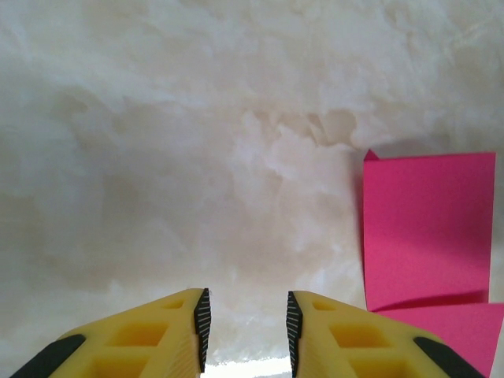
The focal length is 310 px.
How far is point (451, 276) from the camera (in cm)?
20.6
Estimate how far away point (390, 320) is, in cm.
7.2
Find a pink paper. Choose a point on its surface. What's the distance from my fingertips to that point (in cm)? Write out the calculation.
Where the fingertips would meet: at (249, 304), depth ≈ 9.4 cm
Pink paper: at (429, 204), depth ≈ 19.8 cm
Forward = object depth - fingertip depth = 19.8 - 9.4 = 10.4 cm
Right of the fingertips ≈ 11.7 cm
Down from the fingertips ≈ -2.6 cm
Total distance = sqrt(forward^2 + right^2 + down^2) = sqrt(10.4^2 + 11.7^2 + (-2.6)^2) = 15.9 cm
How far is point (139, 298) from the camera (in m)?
0.14
